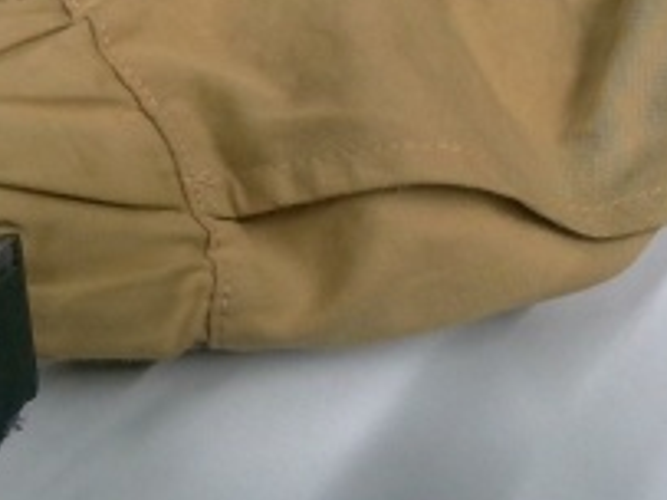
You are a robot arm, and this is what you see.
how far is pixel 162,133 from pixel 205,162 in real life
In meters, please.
Looks like 0.009 m.
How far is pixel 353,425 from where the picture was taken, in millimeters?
128 mm.
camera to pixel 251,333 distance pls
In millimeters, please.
I'd estimate 121 mm.
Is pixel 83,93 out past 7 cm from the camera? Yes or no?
yes
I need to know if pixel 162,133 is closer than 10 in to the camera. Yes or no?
yes
